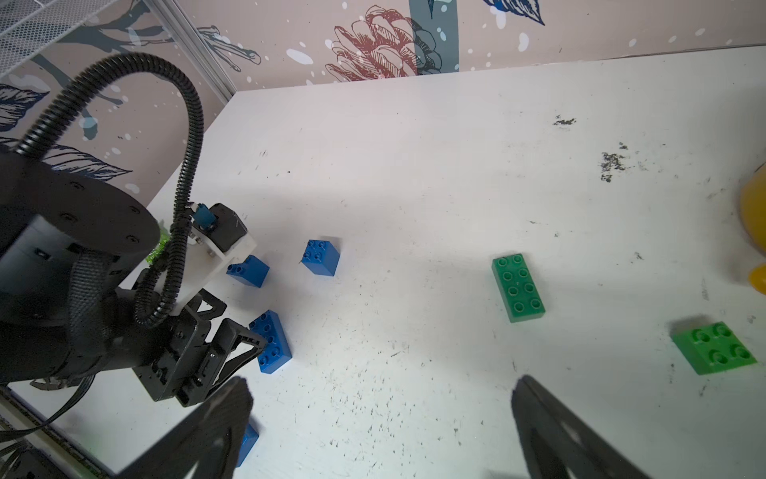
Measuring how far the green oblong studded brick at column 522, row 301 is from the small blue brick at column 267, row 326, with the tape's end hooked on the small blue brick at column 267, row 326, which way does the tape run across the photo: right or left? right
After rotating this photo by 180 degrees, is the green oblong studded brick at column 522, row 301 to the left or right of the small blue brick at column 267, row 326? left
